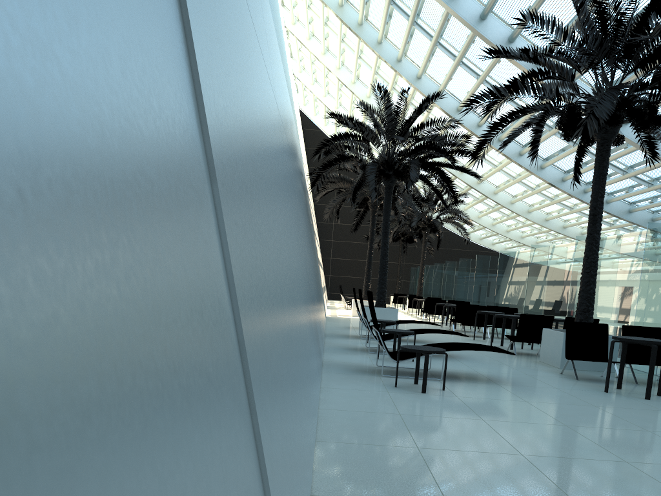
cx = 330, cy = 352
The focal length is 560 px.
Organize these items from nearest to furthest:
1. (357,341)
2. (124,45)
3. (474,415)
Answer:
(124,45), (474,415), (357,341)

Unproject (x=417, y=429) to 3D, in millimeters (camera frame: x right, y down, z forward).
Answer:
(775, 677, 4989)

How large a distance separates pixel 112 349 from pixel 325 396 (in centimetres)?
540

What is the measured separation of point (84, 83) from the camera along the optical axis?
821mm

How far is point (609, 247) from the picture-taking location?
1203cm

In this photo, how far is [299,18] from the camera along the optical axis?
26.4m

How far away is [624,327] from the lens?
928 centimetres

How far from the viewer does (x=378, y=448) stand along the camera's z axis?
4.31 m

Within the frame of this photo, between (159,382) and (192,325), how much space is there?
30 centimetres

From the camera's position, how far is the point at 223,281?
1.66 m

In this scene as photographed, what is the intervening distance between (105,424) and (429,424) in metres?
4.66

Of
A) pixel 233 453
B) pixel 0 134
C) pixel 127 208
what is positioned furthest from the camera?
pixel 233 453

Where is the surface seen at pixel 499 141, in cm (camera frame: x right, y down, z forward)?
(639, -795, 2122)

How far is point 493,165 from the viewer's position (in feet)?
80.0

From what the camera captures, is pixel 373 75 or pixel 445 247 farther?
pixel 445 247

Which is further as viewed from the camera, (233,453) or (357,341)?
(357,341)

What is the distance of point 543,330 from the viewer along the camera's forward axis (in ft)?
35.7

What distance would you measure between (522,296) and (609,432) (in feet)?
41.0

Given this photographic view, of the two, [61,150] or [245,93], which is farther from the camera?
[245,93]

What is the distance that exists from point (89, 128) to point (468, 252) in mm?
41312

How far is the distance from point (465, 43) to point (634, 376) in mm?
12285

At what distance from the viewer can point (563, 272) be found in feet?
47.0

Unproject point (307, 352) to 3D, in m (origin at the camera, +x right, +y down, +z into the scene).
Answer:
(-0.21, 0.00, 5.09)
